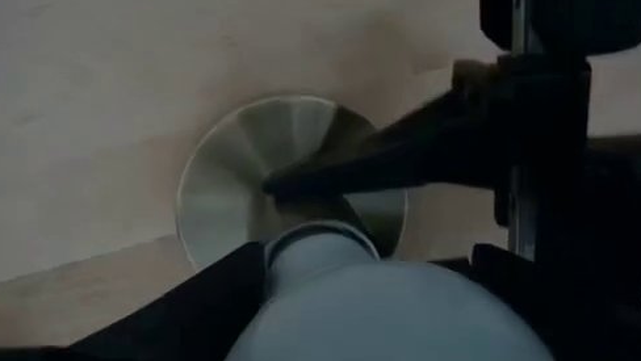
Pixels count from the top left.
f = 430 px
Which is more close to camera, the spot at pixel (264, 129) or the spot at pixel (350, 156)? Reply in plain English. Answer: That's the spot at pixel (350, 156).
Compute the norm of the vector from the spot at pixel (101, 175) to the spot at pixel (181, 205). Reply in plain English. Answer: About 3.5cm.
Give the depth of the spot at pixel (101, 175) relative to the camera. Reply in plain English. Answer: 17.8cm, roughly.
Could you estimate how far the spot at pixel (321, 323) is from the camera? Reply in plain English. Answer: Its depth is about 6.1cm.
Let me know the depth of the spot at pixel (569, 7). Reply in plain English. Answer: Depth: 9.1cm.
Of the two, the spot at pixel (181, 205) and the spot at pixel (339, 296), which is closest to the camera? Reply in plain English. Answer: The closer one is the spot at pixel (339, 296).
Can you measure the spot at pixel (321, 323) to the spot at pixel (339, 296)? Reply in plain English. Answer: Somewhere around 0.5cm.
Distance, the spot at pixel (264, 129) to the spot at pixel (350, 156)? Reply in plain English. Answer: 6.0cm
